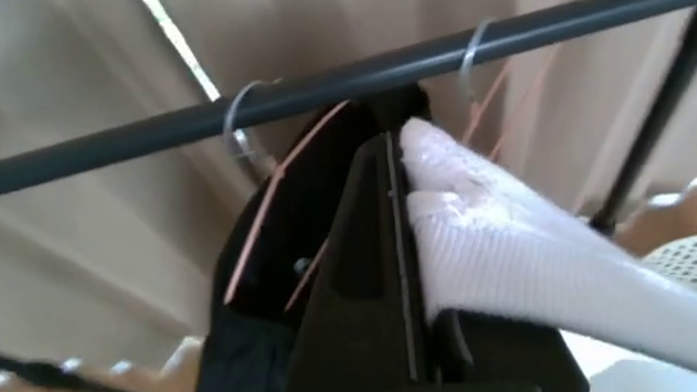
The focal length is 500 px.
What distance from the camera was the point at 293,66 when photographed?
63.5cm

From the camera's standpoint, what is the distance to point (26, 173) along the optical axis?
30.7 cm

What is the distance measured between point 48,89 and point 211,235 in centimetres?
45.7

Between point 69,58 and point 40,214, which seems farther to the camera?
point 40,214

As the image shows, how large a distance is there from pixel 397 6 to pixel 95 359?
1332 millimetres

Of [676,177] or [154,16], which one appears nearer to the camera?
[154,16]

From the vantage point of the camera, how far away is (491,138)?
34.06 inches

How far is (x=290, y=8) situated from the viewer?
0.572 meters

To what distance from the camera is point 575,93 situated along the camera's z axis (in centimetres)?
85.5

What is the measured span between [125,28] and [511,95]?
21.76 inches

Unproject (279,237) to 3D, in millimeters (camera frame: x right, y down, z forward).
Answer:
(-60, 35, 447)

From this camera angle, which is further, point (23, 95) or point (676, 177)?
point (676, 177)

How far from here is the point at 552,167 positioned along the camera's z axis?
3.503 feet

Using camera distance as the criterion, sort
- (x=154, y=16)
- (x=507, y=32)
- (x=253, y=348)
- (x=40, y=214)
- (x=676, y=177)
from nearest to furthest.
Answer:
(x=507, y=32) → (x=253, y=348) → (x=154, y=16) → (x=40, y=214) → (x=676, y=177)

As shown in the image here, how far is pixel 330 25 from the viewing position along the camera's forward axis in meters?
0.595

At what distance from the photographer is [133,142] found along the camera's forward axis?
30.5 centimetres

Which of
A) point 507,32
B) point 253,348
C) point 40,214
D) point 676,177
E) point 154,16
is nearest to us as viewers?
point 507,32

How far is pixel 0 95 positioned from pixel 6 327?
2.546 feet

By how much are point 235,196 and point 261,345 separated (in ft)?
1.686

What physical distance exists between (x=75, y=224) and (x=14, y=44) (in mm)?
385

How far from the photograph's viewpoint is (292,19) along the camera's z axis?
582mm

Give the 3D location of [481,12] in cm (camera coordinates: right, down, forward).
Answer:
(17.0, -23.5, 62.7)

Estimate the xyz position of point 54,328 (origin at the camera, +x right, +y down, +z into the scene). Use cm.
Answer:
(-68.9, 31.0, 121.1)
